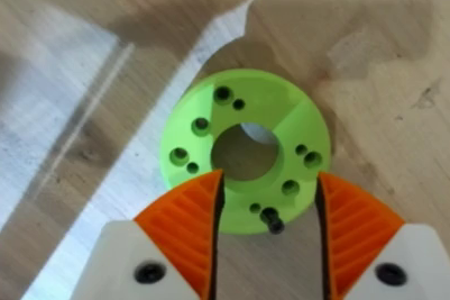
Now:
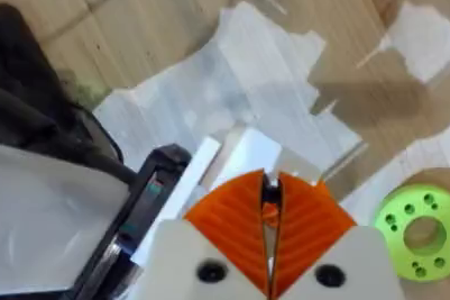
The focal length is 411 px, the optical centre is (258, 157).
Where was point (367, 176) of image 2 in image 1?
[154, 101]
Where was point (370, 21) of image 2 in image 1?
out of view
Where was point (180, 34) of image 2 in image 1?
out of view
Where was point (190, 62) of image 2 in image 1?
out of view
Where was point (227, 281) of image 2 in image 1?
on the gripper
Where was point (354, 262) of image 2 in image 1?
on the gripper
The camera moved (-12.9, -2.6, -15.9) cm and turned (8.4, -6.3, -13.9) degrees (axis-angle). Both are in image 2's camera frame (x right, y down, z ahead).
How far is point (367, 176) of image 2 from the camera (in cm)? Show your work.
Same point in image 1: (154, 101)
Lens distortion: small
With the camera's turn undone = (154, 101) rotated by (-8.4, 6.3, 13.9) degrees = (210, 144)
Parallax in x = 210 − 367 = -157 px
Pixels from centre = 210 − 258 = -48 px
Depth = (focal length × move right − pixels from centre × move ahead) ÷ parallax = (411 × (-12.9) − (-48) × (-15.9)) ÷ (-157) = (-5301.9 − 763.2) ÷ (-157) = -6065.1 ÷ (-157) = 38.6 cm
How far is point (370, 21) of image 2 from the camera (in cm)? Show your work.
Same point in image 1: out of view, so can't triangulate
Depth by eye ≈ 36.4 cm
